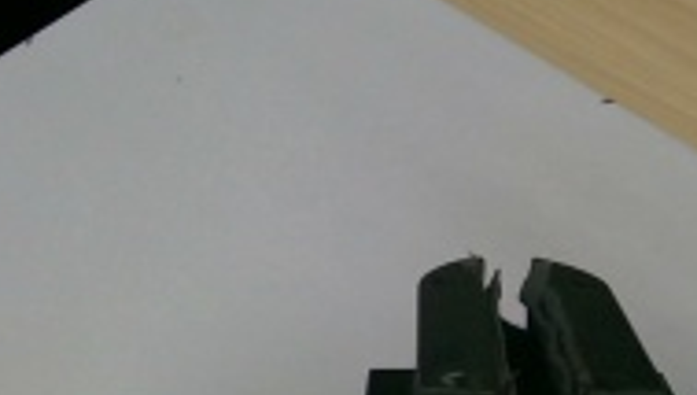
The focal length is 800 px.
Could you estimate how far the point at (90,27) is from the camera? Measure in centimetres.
35.0 centimetres.
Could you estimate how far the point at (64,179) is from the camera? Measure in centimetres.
29.8 centimetres.
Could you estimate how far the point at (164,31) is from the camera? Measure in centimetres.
33.8 centimetres.
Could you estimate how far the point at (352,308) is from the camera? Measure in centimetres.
23.7 centimetres.
